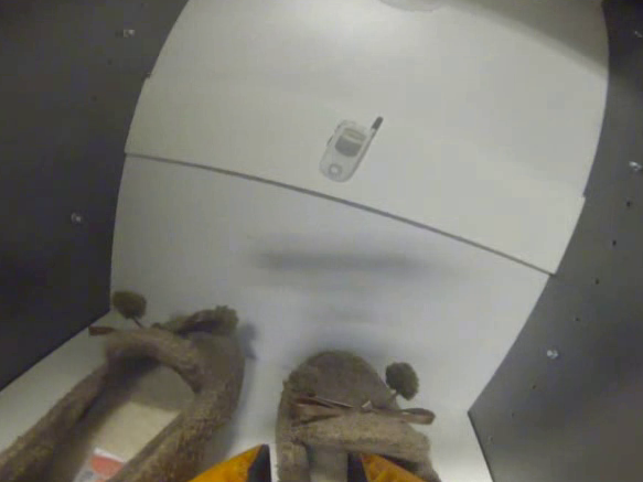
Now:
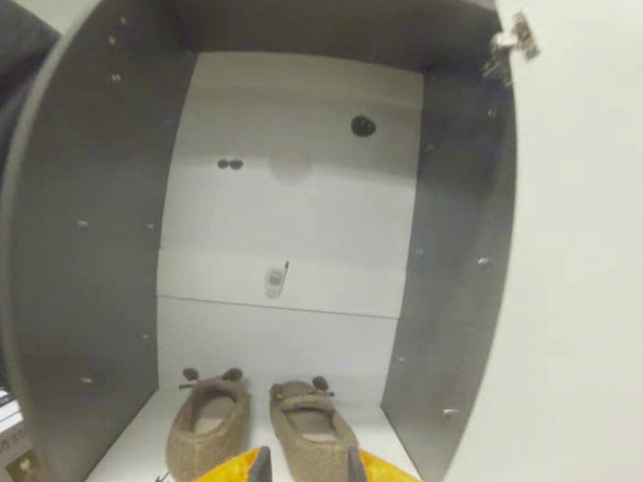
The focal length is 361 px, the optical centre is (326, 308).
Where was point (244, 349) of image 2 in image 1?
[259, 269]
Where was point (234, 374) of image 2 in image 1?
[216, 320]
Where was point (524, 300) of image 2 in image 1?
out of view
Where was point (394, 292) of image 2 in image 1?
[554, 223]
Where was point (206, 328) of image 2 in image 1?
[197, 221]
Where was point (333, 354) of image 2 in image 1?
[420, 311]
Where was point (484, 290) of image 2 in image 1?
out of view
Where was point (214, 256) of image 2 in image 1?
[241, 93]
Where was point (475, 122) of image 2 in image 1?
out of view
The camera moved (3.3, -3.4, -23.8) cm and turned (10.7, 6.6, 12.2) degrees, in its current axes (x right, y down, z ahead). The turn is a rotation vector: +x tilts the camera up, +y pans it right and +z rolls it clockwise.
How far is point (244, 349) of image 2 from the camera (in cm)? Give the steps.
In image 1: (259, 269)
Lens distortion: too large to triangulate
Estimated depth ≈ 49.3 cm
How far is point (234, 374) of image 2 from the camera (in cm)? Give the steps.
In image 1: (216, 320)
Lens distortion: too large to triangulate
Estimated depth ≈ 42.8 cm
